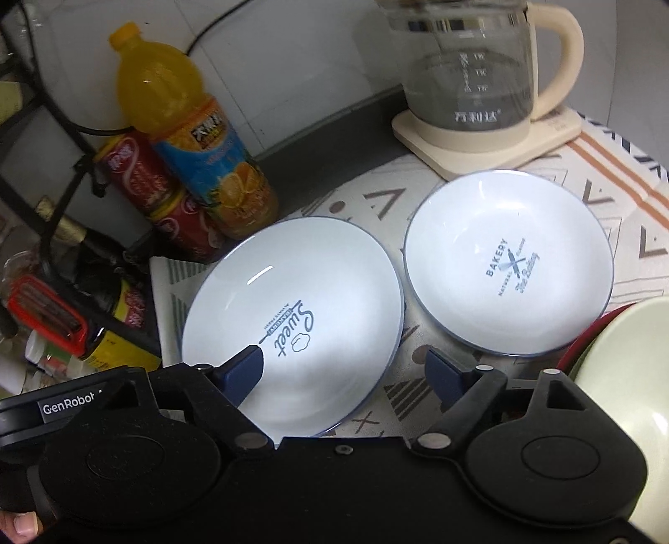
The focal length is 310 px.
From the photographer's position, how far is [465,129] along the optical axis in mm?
269

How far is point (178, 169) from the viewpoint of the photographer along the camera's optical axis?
0.891 feet

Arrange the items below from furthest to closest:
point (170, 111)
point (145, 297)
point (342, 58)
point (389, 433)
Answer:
point (342, 58) > point (145, 297) > point (170, 111) > point (389, 433)

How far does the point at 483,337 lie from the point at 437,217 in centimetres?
11.5

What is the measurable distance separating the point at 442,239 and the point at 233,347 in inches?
8.48

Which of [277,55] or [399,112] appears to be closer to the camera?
[277,55]

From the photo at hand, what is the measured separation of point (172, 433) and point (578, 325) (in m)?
0.240

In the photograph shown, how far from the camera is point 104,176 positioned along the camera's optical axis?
0.261m

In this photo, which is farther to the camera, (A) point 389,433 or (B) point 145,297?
(B) point 145,297

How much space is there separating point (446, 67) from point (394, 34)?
66mm

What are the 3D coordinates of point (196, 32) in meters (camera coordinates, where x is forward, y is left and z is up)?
(0.237, 0.164, 0.272)

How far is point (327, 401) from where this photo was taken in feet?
0.758

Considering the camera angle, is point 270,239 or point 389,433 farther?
point 270,239

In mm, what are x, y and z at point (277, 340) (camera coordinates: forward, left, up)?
(276, 60, -57)

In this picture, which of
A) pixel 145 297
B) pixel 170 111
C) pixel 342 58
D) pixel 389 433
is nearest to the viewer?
pixel 389 433

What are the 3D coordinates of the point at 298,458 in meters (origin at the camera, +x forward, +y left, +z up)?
(0.053, 0.009, -0.035)

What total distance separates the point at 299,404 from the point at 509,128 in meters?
0.327

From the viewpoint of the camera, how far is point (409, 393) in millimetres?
216

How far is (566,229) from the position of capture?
22.4 cm

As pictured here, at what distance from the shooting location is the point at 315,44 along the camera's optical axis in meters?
0.305

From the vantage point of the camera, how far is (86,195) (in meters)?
0.269

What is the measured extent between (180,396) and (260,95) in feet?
1.211

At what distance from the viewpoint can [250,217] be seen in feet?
1.127
